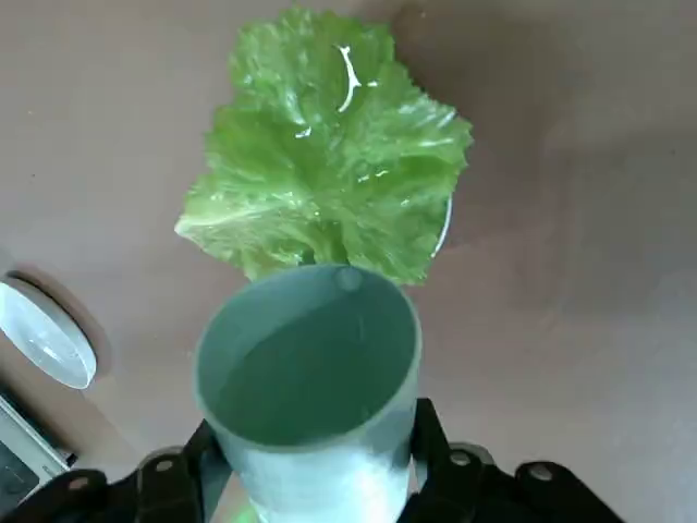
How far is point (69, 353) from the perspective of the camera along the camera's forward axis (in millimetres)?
570

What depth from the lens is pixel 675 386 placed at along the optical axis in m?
0.233

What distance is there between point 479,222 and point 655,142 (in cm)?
8.4

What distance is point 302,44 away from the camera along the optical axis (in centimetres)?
15.7

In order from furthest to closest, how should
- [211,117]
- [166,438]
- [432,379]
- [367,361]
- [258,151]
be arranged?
[166,438] > [432,379] > [211,117] > [258,151] > [367,361]

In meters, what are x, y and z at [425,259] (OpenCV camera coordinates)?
(0.033, -0.001, 0.184)

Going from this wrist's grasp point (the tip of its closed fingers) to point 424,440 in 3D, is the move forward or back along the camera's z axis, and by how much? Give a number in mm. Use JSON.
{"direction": "back", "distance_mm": 39}

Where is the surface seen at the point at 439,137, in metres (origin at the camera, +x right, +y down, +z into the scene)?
(0.032, -0.046, 0.153)

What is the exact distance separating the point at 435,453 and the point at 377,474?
0.019m

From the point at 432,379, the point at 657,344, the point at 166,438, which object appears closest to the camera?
the point at 657,344

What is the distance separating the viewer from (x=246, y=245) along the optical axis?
23.6 centimetres

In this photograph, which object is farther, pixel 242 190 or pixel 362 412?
pixel 242 190

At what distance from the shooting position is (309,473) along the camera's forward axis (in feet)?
0.341

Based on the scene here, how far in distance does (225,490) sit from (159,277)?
401mm

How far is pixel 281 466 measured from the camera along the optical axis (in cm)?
10.3

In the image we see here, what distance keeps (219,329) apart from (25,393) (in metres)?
0.914

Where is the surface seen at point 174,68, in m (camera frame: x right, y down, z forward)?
(-0.109, -0.122, 0.261)

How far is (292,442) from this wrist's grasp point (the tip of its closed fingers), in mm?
27

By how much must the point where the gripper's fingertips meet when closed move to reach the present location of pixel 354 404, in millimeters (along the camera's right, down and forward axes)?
(10, 3, 16)

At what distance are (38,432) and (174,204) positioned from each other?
86.4 centimetres

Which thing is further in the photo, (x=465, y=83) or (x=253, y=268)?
(x=253, y=268)

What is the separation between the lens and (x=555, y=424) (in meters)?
0.284

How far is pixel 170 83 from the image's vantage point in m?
0.268

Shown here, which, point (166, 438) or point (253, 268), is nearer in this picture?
point (253, 268)

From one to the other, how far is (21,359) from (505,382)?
781 millimetres

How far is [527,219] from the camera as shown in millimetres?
219

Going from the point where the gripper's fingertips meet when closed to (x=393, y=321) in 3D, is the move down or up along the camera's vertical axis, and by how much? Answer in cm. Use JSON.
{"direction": "up", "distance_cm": 3.5}
